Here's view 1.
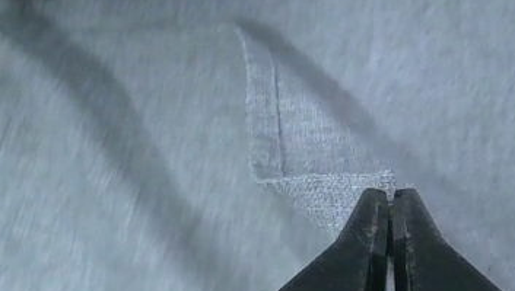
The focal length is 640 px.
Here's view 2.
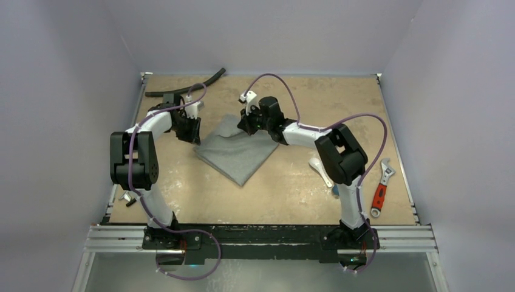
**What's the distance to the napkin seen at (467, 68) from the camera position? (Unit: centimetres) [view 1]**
21.7 centimetres.

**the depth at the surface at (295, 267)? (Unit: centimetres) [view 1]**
About 22.3 centimetres from the camera.

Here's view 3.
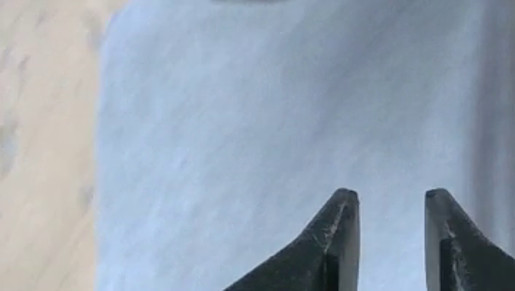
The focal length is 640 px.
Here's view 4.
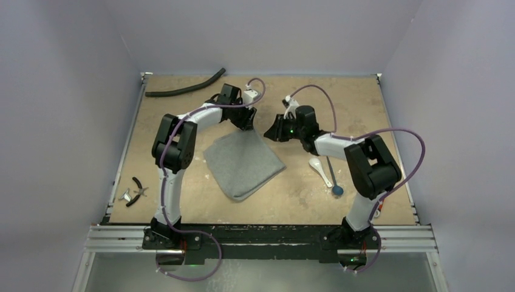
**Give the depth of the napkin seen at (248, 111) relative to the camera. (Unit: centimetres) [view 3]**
Around 29.6 centimetres.

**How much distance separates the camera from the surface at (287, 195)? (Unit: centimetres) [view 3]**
It's about 27.4 centimetres away.

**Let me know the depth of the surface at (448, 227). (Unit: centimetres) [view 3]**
Estimated at 10.9 centimetres.

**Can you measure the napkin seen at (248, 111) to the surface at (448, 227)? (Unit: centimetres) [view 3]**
Just about 19.2 centimetres.

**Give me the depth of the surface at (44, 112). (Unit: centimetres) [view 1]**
28.2 centimetres, roughly.

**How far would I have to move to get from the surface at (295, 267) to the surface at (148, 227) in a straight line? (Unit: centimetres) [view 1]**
The distance is about 6.1 centimetres.

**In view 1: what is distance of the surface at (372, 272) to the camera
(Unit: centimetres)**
The camera is 9.2 centimetres from the surface at (372, 272).

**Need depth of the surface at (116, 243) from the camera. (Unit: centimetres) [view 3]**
That's 36.9 centimetres.

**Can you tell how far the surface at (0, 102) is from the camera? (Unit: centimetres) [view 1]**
Looks like 29.1 centimetres.

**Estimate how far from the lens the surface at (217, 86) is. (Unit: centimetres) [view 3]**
Depth: 31.2 centimetres.

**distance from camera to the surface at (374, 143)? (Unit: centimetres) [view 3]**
The surface at (374, 143) sits about 24.1 centimetres away.

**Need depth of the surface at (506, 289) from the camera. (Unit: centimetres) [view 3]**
8.1 centimetres or so.

